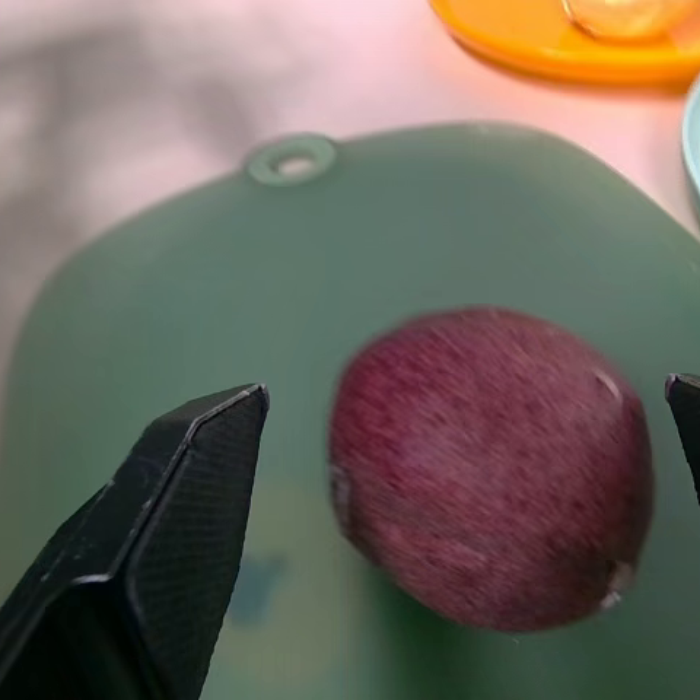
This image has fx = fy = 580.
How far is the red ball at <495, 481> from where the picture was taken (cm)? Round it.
8 centimeters
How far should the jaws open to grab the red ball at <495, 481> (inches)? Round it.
2 inches
